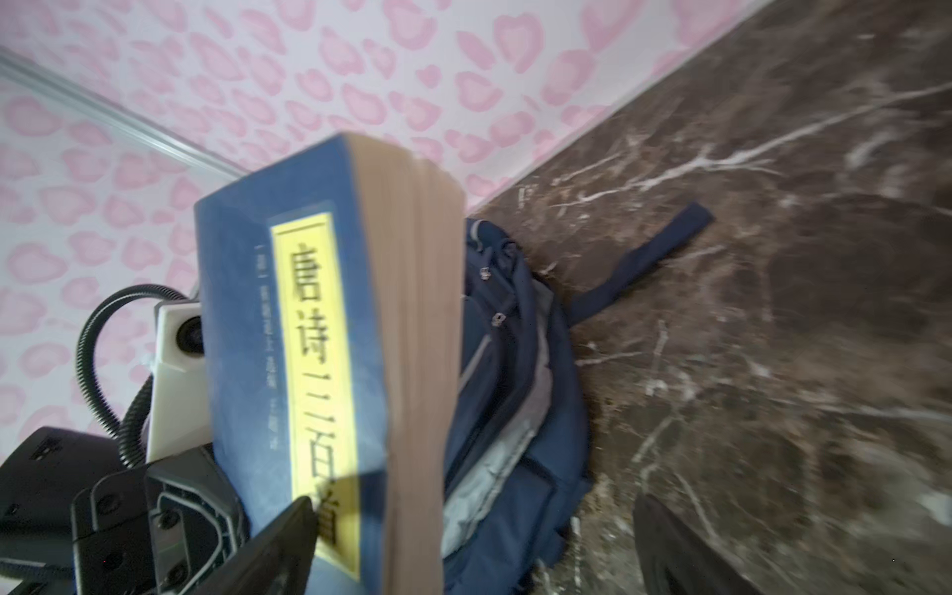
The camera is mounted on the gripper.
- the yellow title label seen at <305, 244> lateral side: Left
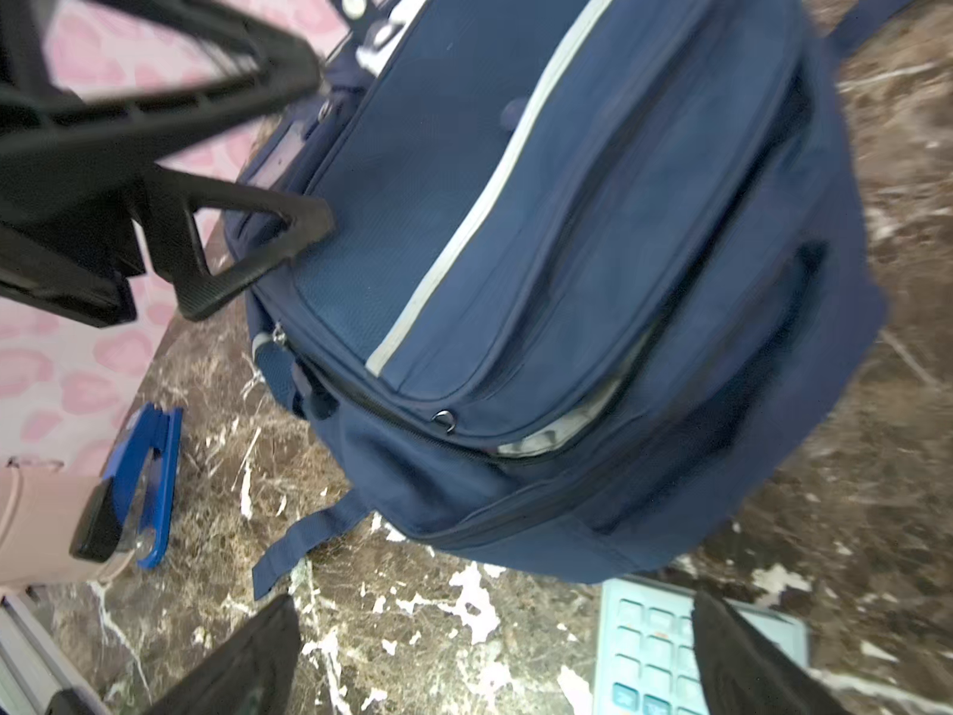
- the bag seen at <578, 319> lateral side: Right
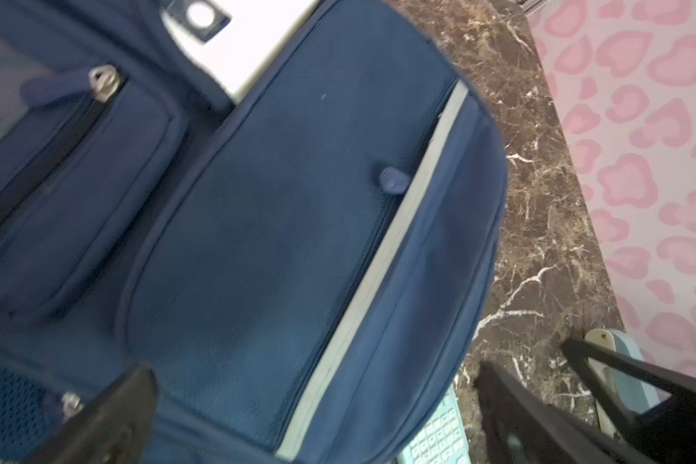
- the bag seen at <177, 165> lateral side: Left
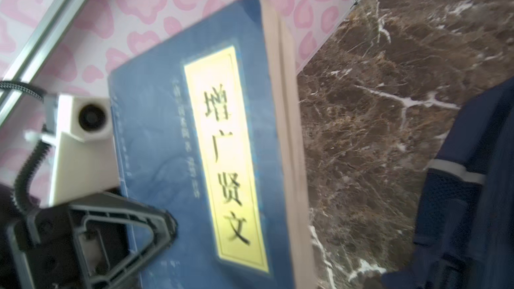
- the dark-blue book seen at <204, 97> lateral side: Left
